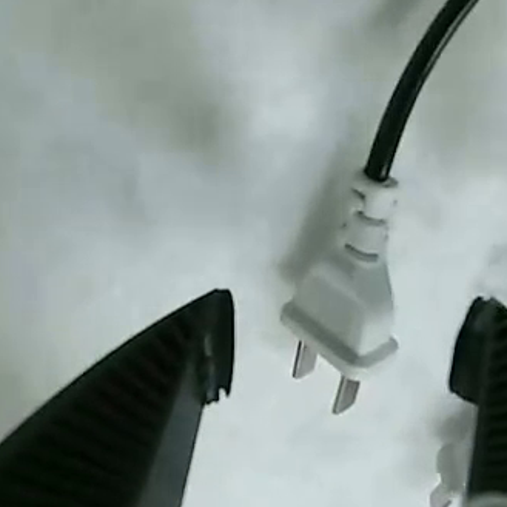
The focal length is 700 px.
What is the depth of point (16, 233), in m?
0.151
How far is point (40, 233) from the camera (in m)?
0.150
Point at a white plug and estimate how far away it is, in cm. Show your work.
Pixel: (338, 312)
Edges: (295, 294), (392, 294)
Size in pixels = 392 − 295 = 97 px
True size ≈ 2.0 cm
Distance from the camera = focal length × true size ÷ size in pixels = 700 × 2.0 ÷ 97 = 14.4 cm
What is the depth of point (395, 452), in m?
0.176
